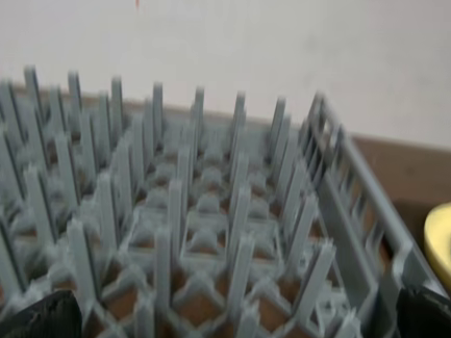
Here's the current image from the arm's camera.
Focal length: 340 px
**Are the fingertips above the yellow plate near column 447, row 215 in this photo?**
No.

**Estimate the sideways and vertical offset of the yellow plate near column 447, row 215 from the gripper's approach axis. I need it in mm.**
Right 254 millimeters, then down 138 millimeters.

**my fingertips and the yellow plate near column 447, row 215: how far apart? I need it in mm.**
399 millimeters.

